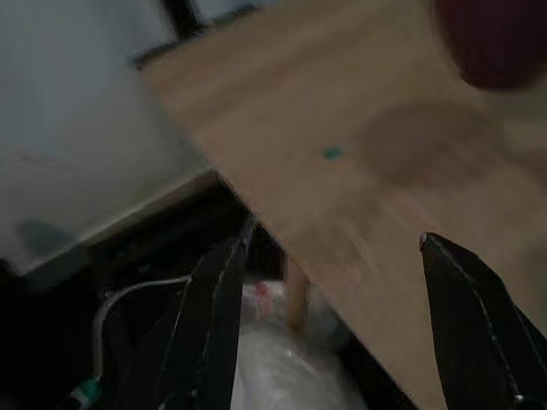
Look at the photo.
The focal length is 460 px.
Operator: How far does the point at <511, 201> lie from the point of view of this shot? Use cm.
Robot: 26.9 centimeters.
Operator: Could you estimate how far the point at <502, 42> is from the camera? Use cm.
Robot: 23.7 centimeters.
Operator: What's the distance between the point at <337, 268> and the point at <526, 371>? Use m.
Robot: 0.203 meters.
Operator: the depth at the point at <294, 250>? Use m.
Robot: 0.289 meters.
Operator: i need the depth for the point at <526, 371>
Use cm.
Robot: 6.8 centimeters.
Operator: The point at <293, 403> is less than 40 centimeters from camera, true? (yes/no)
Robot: No.
